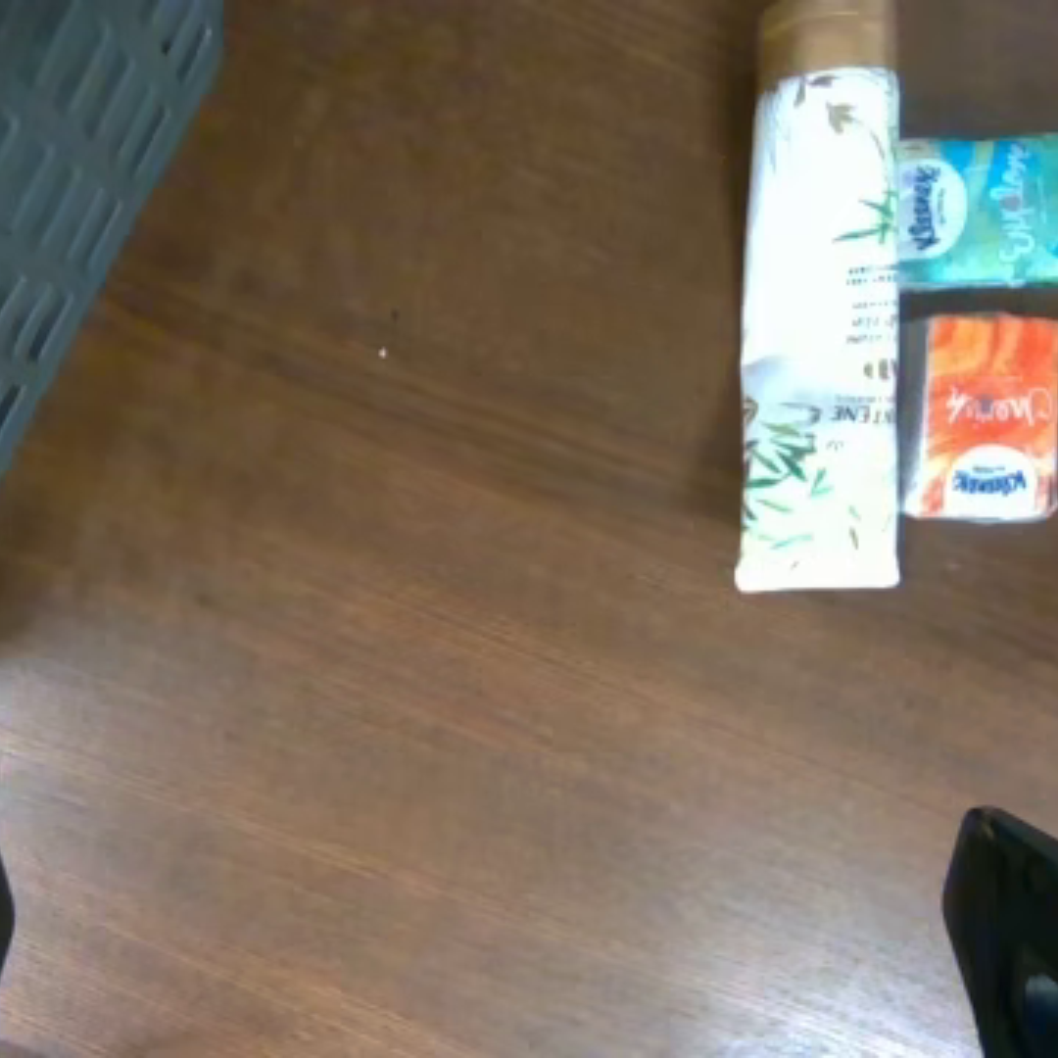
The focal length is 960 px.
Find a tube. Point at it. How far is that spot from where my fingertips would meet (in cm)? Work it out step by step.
Where the fingertips would meet: pixel (476, 869), depth ≈ 9.5 cm
Tube: pixel (824, 221), depth ≈ 32.9 cm
Ahead = object depth − fingertip depth = 32.9 − 9.5 = 23.4 cm
Right of the fingertips ≈ 11.8 cm
Down from the fingertips ≈ -14.1 cm
Distance = √(ahead² + right² + down²) = √(23.4² + 11.8² + (-14.1)²) = 29.8 cm
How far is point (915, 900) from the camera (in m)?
0.39
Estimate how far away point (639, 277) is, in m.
0.37
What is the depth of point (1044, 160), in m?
0.34
